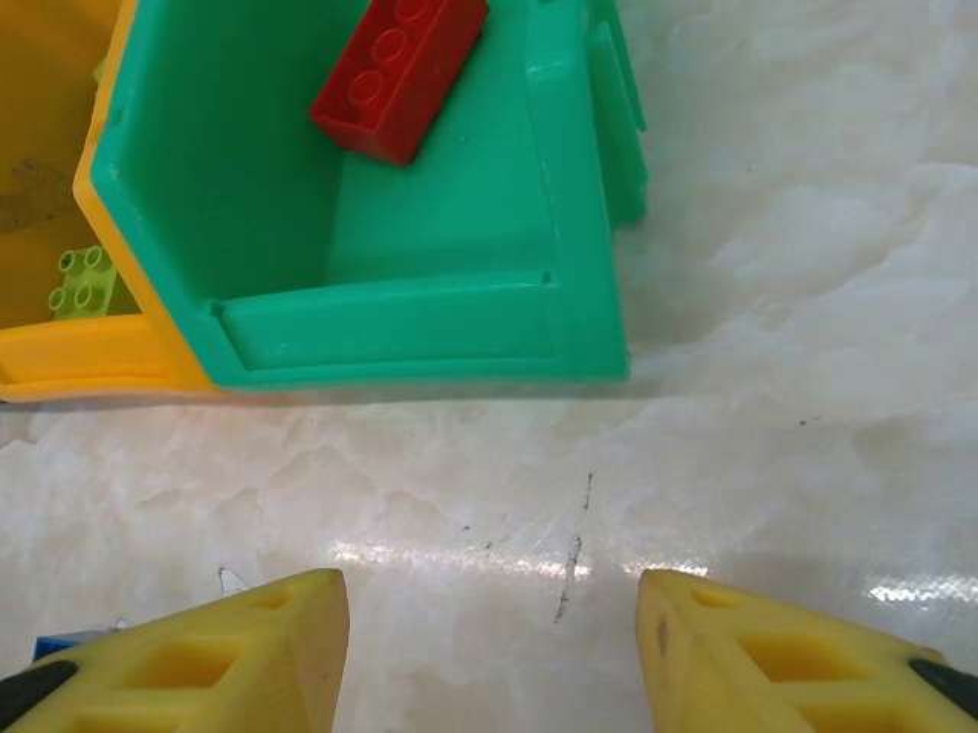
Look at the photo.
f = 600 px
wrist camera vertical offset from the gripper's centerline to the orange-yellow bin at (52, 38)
up by 9.0cm
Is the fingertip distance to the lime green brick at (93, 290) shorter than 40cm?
yes
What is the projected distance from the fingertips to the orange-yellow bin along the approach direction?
roughly 21.0cm
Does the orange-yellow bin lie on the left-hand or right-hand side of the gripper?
left
